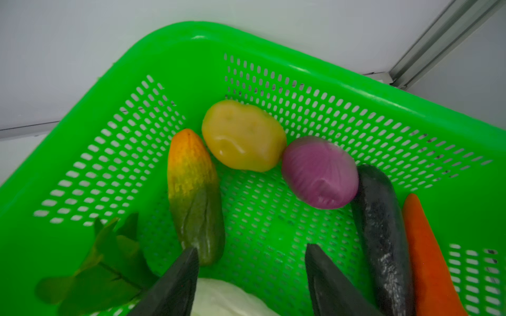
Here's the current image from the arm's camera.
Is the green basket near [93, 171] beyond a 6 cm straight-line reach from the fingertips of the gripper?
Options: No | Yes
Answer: Yes
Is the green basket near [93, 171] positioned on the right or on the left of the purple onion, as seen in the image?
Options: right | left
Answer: left
